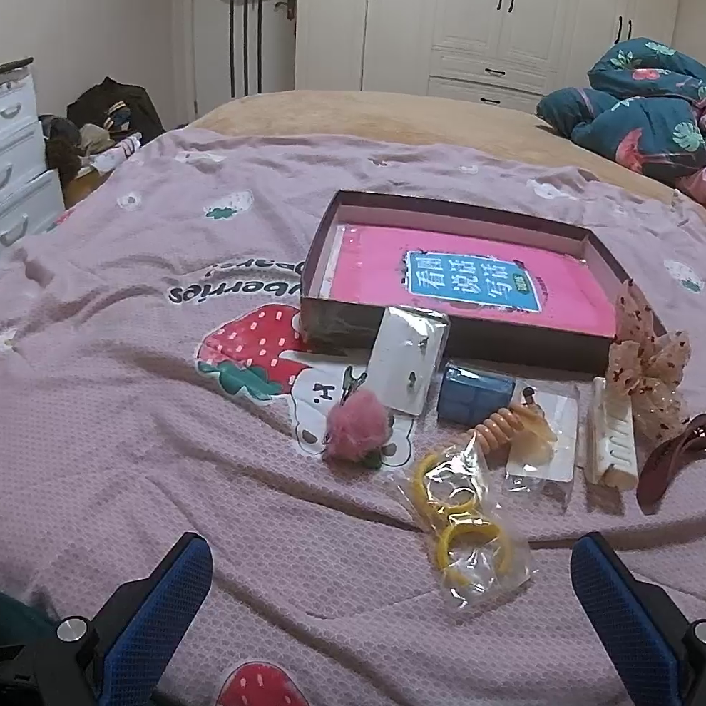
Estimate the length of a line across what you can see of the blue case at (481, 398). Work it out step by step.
Actual span ≈ 4.2 cm
Edges: (439, 391), (509, 404)
Apparent span = sqrt((509 - 439)^2 + (404 - 391)^2) = 71 px
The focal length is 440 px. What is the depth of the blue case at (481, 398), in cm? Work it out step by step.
Depth = focal length * actual span / apparent span = 440 * 4.2 / 71 = 26.0 cm
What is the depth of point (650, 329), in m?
0.260
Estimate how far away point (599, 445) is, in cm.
23.9
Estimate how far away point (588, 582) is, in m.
0.100
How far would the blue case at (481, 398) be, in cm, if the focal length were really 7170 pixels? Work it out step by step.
Depth = focal length * actual span / apparent span = 7170 * 4.2 / 71 = 424.1 cm
